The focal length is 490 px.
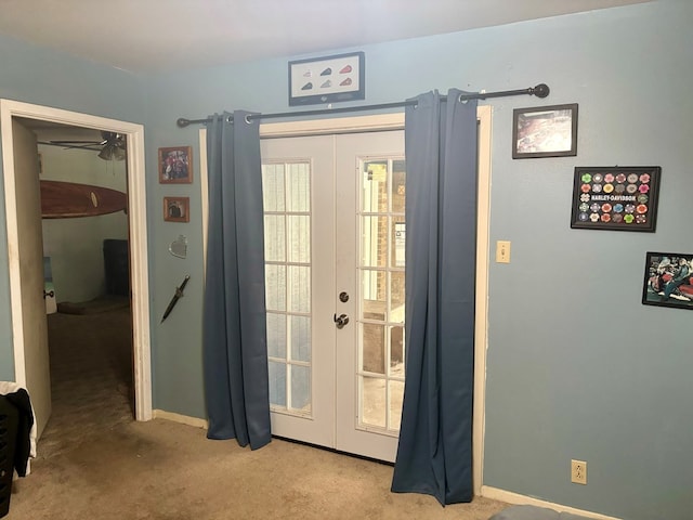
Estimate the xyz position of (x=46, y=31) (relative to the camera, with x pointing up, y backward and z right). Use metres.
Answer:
(1.15, -2.48, -1.51)

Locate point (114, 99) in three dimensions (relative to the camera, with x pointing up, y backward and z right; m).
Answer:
(1.02, -3.11, -1.47)

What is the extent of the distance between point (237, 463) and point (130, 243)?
63.1 inches

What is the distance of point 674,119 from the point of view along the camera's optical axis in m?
2.08

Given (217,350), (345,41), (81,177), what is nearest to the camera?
(345,41)

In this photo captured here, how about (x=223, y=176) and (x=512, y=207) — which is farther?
(x=223, y=176)

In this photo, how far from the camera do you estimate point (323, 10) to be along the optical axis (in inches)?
85.5

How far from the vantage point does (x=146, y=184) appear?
331 cm

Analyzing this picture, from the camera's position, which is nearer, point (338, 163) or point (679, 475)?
point (679, 475)

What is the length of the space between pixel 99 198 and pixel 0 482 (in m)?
3.70

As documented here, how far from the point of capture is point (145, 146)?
3.30 metres

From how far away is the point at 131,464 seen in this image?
9.50 feet

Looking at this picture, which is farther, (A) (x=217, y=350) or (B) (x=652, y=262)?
(A) (x=217, y=350)

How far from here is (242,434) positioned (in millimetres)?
3084

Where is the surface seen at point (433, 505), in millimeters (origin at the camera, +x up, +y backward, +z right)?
(-1251, -2512, 445)

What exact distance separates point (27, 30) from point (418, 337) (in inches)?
98.3

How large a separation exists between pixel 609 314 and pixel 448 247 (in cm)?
79

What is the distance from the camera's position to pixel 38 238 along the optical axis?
3.39 meters

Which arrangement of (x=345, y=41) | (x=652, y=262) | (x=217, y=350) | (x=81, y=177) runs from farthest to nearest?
(x=81, y=177)
(x=217, y=350)
(x=345, y=41)
(x=652, y=262)

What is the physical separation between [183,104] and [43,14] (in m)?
1.00

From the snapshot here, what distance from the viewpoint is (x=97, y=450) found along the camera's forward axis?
3062mm

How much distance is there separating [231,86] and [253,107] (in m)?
0.22

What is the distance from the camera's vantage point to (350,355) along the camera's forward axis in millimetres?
2908
